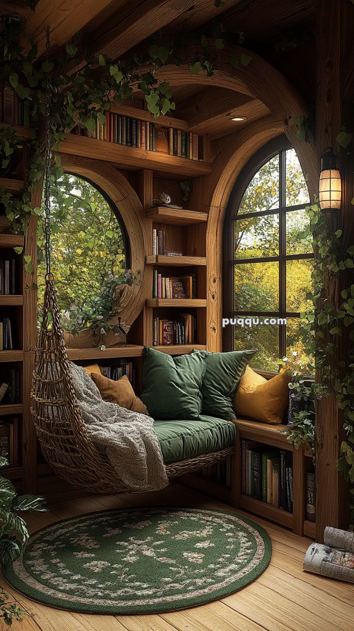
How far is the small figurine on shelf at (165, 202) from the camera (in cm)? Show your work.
Edges: (152, 202), (182, 206)
True size ≈ 23.1 cm
Size in pixels = √((182 − 152)² + (206 − 202)²) = 30 px
Focal length ≈ 540 px
Distance from the camera = focal length × true size / size in pixels = 540 × 23.1 / 30 = 415.8 cm
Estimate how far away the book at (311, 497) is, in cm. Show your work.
Edges: (311, 471), (310, 521)
True size ≈ 28.5 cm
Size in pixels = √((311 − 310)² + (521 − 471)²) = 50 px
Distance from the camera = focal length × true size / size in pixels = 540 × 28.5 / 50 = 307.8 cm
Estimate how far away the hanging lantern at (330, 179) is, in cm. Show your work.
Edges: (330, 147), (330, 211)
True size ≈ 32.0 cm
Size in pixels = 211 − 147 = 64 px
Distance from the camera = focal length × true size / size in pixels = 540 × 32.0 / 64 = 270.0 cm
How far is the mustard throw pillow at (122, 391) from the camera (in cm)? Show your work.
Edges: (91, 373), (147, 414)
True size ≈ 45.7 cm
Size in pixels = √((147 − 91)² + (414 − 373)²) = 69 px
Distance from the camera = focal length × true size / size in pixels = 540 × 45.7 / 69 = 357.7 cm
